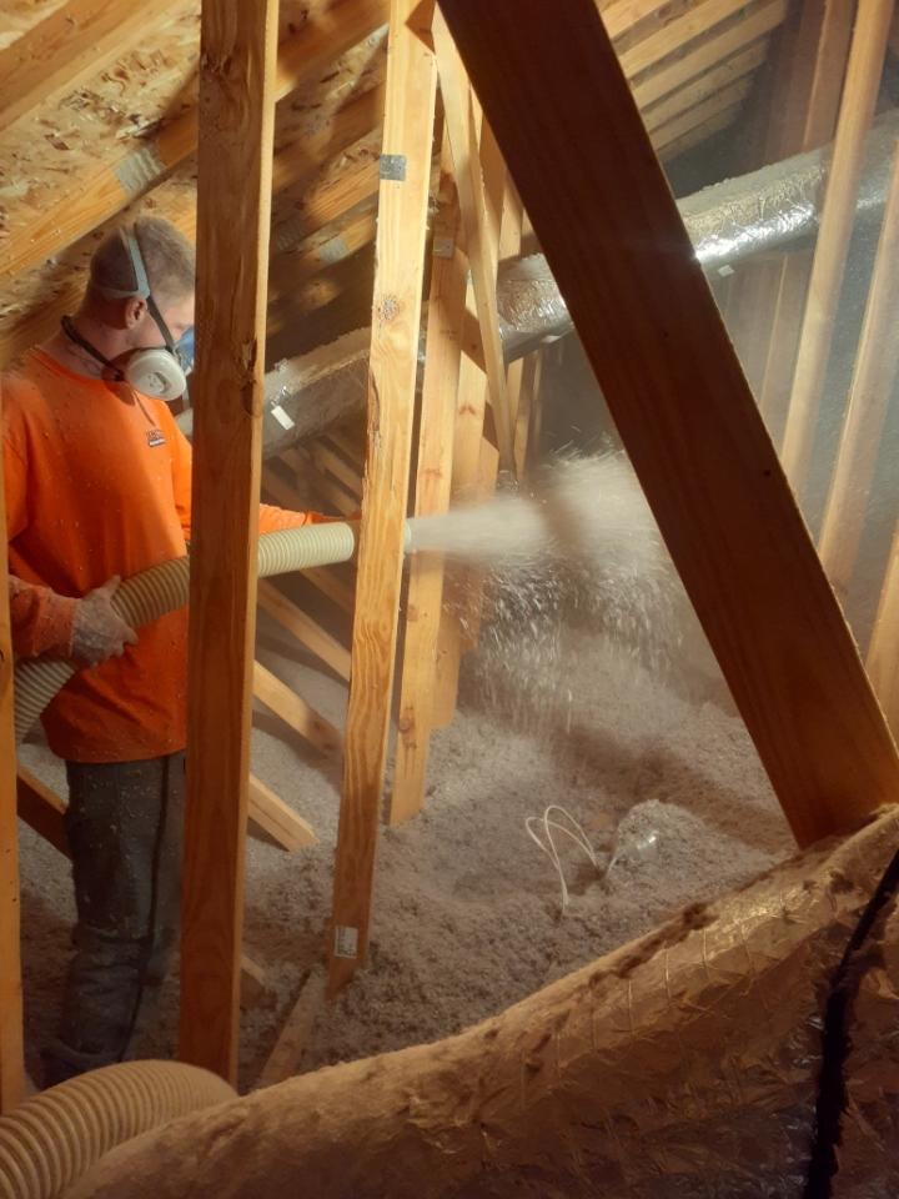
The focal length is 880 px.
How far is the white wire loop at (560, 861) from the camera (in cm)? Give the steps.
Opposite edges: (526, 817), (566, 912)
Actual size ≈ 32.9 cm
Apparent size = √((566 - 526)² + (912 - 817)²) = 103 px
Distance from the camera = focal length · actual size / apparent size = 880 · 32.9 / 103 = 281.1 cm
